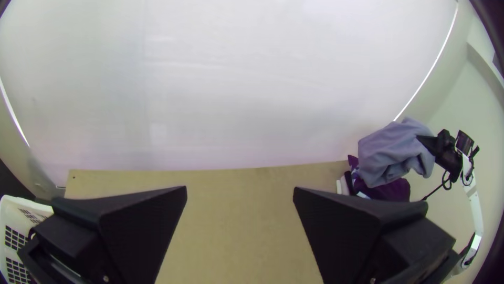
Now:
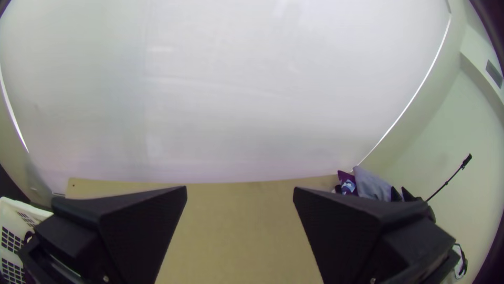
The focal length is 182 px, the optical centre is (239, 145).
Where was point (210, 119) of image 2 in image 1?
[213, 103]
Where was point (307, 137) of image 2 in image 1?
[315, 121]
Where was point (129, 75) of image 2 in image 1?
[127, 61]
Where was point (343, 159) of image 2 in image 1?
[352, 143]
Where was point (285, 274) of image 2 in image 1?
[293, 265]
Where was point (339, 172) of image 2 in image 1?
[350, 156]
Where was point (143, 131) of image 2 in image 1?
[144, 118]
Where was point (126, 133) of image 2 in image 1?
[127, 122]
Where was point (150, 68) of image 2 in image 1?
[148, 52]
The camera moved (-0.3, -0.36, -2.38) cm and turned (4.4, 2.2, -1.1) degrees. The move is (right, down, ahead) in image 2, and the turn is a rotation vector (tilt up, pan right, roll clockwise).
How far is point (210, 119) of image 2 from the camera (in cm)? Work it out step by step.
Match in image 1: (213, 103)
Lens distortion: small
With the camera's turn undone = (213, 103) rotated by (-4.4, -2.2, 1.1) degrees = (207, 117)
Parallax in x = 207 - 210 = -3 px, too small to triangulate
Depth by eye: about 51.1 cm
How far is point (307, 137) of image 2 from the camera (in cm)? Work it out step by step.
Match in image 1: (315, 121)
Lens distortion: too large to triangulate
Depth by eye: about 68.0 cm
